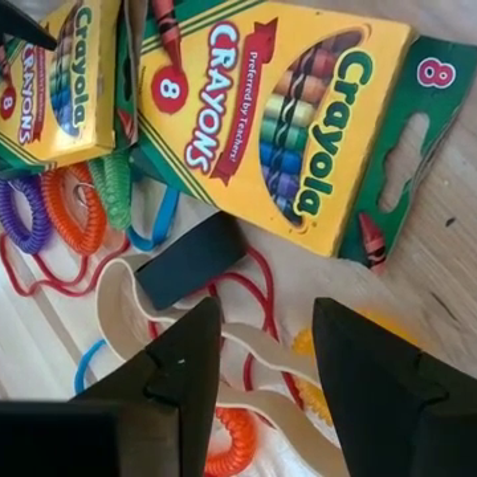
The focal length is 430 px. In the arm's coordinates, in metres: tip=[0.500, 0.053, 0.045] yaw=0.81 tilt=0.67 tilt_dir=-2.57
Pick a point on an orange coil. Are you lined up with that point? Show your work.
Orange coil: pixel (84, 237)
Going straight down, the gripper lands at: (346, 270)
Error right in the picture ≈ -0.135 m
Error up in the picture ≈ -0.005 m (as if seen from straight overhead; perspective puts the point's pixel above the landing spot)
Picture right, in the arm's axes = (cos(yaw), sin(yaw)) = (cos(0.81), sin(0.81)) = (0.689, 0.724)
Picture up, in the arm's axes = (-sin(yaw), cos(yaw)) = (-0.724, 0.689)
Move = error right * picture right + error up * picture up = -0.135 * (0.689, 0.724) + (-0.005) * (-0.724, 0.689) = (-0.089, -0.101) m
Target = tip + move = (0.500, 0.053) + (-0.089, -0.101) = (0.411, -0.048) m
Distance to move = sqrt((-0.089)^2 + (-0.101)^2) = 0.135 m
Lined up (within 0.02 m)? 0.135 >= 0.02, so no
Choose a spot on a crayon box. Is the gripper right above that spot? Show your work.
Crayon box: pixel (260, 121)
Going straight down, the gripper lands at: (346, 270)
Error right in the picture ≈ -0.026 m
Error up in the picture ≈ 0.049 m
Picture right, in the arm's axes = (cos(yaw), sin(yaw)) = (cos(0.81), sin(0.81)) = (0.689, 0.724)
Picture up, in the arm's axes = (-sin(yaw), cos(yaw)) = (-0.724, 0.689)
Move = error right * picture right + error up * picture up = -0.026 * (0.689, 0.724) + 0.049 * (-0.724, 0.689) = (-0.053, 0.015) m
Target = tip + move = (0.500, 0.053) + (-0.053, 0.015) = (0.447, 0.068) m
Distance to move = sqrt((-0.053)^2 + 0.015^2) = 0.055 m
Lined up (within 0.02 m)? 0.055 >= 0.02, so no
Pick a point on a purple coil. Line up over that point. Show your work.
Purple coil: pixel (31, 240)
Going straight down, the gripper lands at: (346, 270)
Error right in the picture ≈ -0.188 m
Error up in the picture ≈ -0.014 m (as if seen from straight overhead; perspective puts the point's pixel above the landing spot)
Picture right, in the arm's axes = (cos(yaw), sin(yaw)) = (cos(0.81), sin(0.81)) = (0.689, 0.724)
Picture up, in the arm's axes = (-sin(yaw), cos(yaw)) = (-0.724, 0.689)
Move = error right * picture right + error up * picture up = -0.188 * (0.689, 0.724) + (-0.014) * (-0.724, 0.689) = (-0.119, -0.146) m
Target = tip + move = (0.500, 0.053) + (-0.119, -0.146) = (0.381, -0.093) m
Distance to move = sqrt((-0.119)^2 + (-0.146)^2) = 0.188 m
Lined up already (within 0.02 m)? 0.188 >= 0.02, so no
